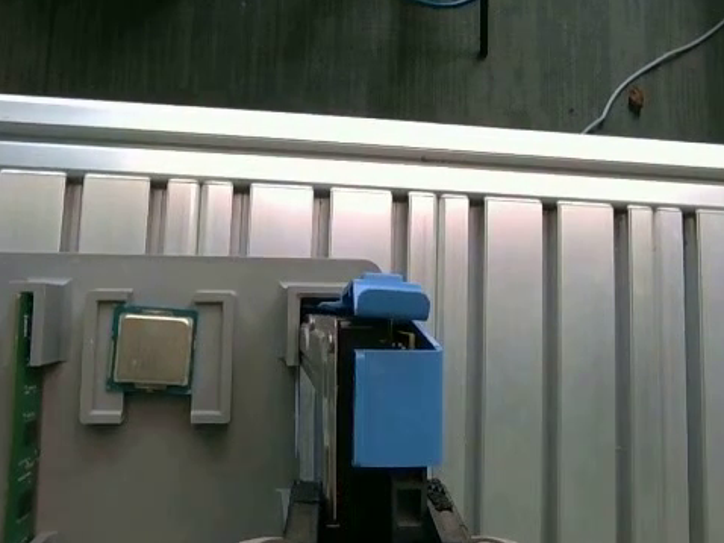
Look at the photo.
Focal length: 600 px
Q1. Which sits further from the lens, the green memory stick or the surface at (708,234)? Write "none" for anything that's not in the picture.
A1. I'd go with the surface at (708,234).

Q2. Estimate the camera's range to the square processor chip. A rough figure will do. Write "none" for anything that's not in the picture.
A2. About 0.26 m.

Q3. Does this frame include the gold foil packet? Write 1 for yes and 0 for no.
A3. 0

